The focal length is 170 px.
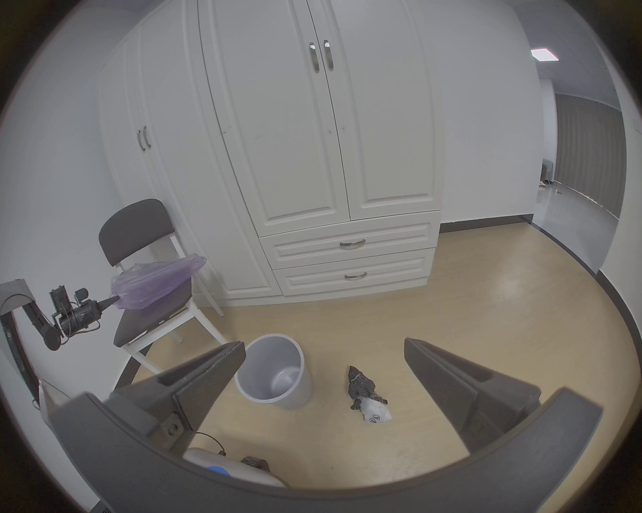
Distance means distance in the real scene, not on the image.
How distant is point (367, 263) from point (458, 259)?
28.93 inches

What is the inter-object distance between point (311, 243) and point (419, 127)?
0.62 m

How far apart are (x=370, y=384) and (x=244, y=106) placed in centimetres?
102.9

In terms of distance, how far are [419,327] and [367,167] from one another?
0.71 metres

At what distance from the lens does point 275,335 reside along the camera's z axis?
21.53 inches

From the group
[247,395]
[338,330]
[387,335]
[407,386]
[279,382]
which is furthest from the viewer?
[338,330]

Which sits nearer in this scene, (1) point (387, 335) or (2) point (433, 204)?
(2) point (433, 204)

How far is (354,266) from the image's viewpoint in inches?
31.67

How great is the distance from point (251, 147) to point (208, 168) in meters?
0.20

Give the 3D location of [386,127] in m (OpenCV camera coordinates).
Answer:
(0.218, -0.435, 0.477)

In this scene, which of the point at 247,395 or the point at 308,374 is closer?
the point at 247,395

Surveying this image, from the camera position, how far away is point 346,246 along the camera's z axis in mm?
740

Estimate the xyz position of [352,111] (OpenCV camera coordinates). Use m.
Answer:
(0.102, -0.474, 0.455)

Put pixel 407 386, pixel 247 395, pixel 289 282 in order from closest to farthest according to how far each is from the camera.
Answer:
pixel 247 395
pixel 407 386
pixel 289 282

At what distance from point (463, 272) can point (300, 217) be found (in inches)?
39.85

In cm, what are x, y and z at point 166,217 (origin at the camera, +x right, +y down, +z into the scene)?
(-71.8, -18.3, 62.4)

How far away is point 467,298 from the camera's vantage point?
2.401ft

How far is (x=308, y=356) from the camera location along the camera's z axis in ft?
2.28

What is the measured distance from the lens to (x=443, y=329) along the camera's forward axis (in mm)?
649

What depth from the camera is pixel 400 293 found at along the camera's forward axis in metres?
0.88

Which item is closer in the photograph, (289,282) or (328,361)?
(328,361)

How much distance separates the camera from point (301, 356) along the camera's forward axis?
46.8 cm

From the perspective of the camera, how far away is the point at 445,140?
47.2cm
